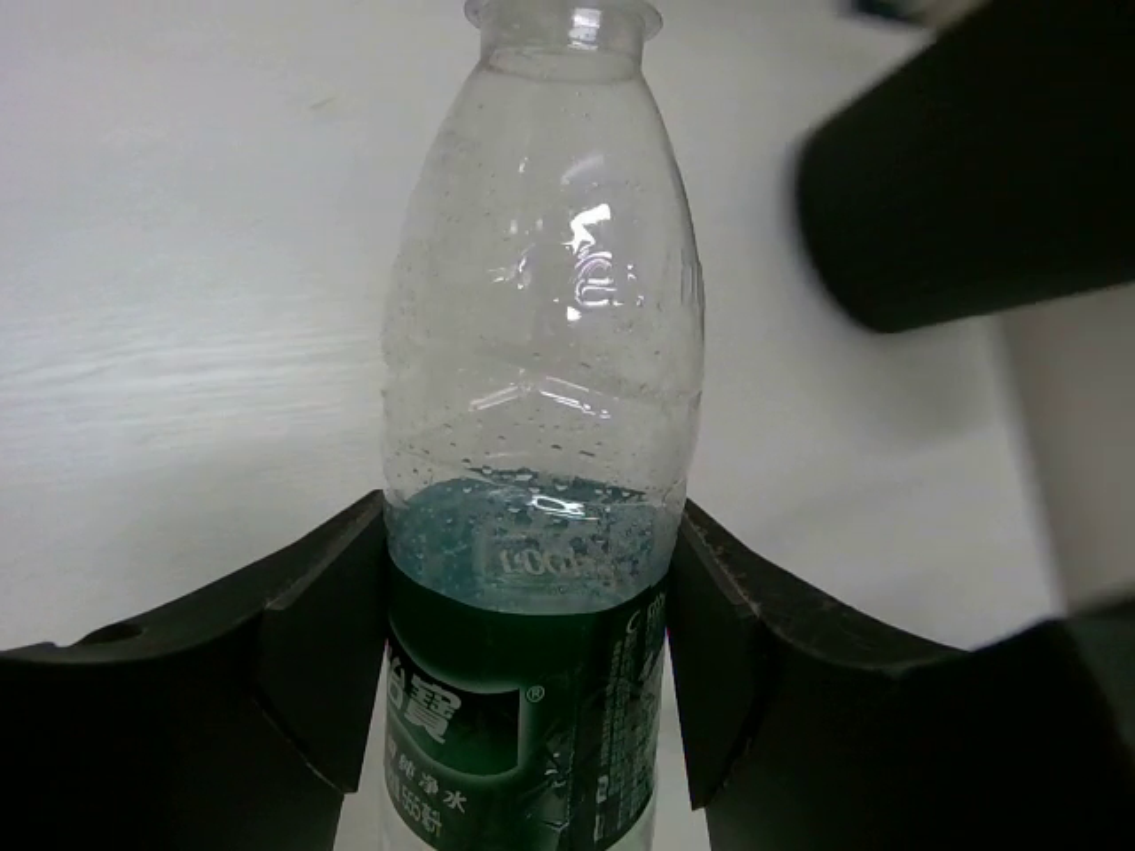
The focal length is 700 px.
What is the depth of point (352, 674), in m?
0.111
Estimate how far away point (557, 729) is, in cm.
11.8
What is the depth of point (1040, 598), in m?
0.634
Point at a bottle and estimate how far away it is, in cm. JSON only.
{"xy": [515, 566], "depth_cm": 11.5}
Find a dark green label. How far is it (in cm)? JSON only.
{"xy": [522, 717], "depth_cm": 11.7}
